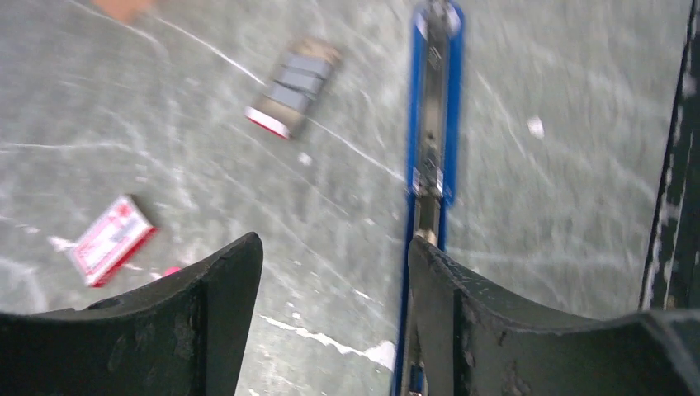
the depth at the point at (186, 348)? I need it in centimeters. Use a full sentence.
The estimated depth of the point at (186, 348) from the camera is 8.2 cm.
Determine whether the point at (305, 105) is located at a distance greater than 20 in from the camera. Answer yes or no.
No.
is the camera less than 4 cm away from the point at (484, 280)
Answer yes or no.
No.
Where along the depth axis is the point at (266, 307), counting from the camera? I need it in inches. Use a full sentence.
The camera is separated from the point at (266, 307) by 9.8 in.
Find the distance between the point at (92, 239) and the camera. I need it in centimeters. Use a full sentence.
The z-distance from the camera to the point at (92, 239) is 28.1 cm.
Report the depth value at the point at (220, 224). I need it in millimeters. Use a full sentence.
Measured from the camera, the point at (220, 224) is 270 mm away.
